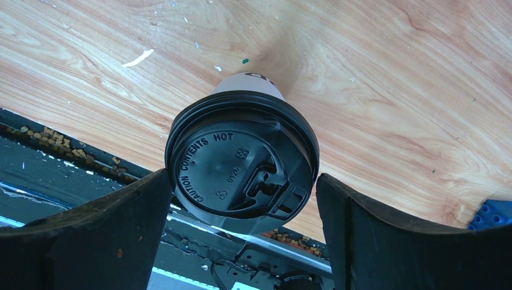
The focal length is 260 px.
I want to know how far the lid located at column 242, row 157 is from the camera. Looks like 13.1 cm.
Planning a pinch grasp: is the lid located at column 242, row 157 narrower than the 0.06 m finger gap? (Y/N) N
